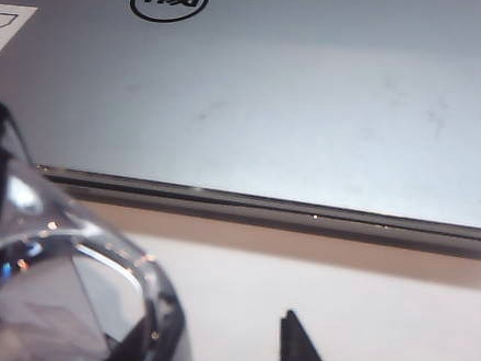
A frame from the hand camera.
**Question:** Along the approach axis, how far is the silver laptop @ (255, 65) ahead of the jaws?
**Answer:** Roughly 142 mm.

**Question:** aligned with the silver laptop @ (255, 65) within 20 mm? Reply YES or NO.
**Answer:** YES.

